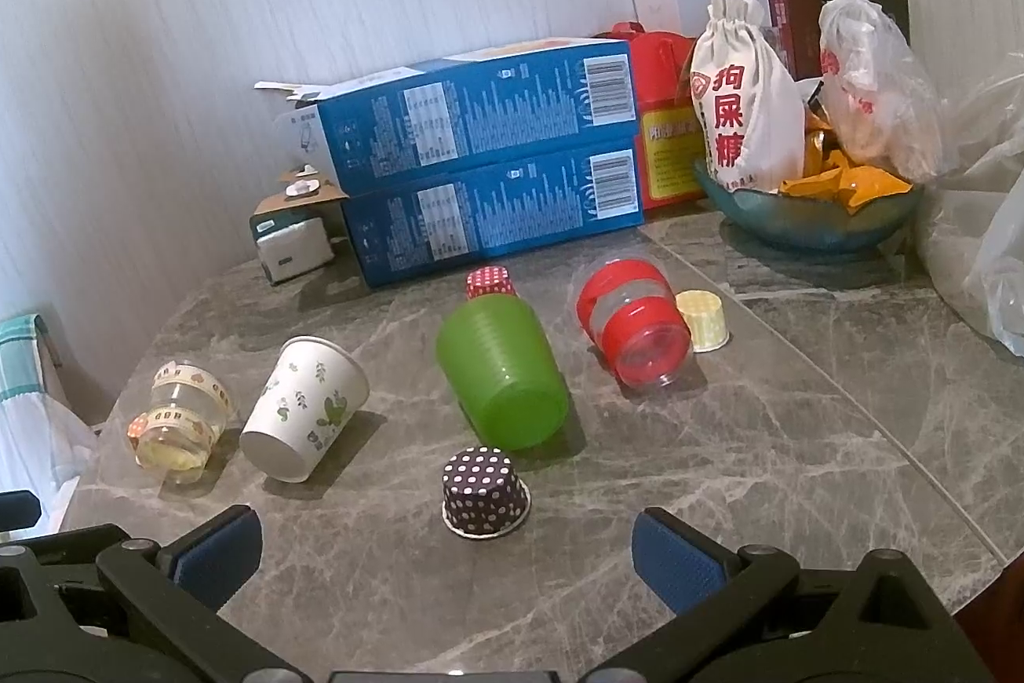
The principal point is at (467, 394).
Compute the position of the green plastic cup relative to the camera in cm. Axis convention: x right, y down, z forward.
Answer:
[2.7, -0.9, 33.3]
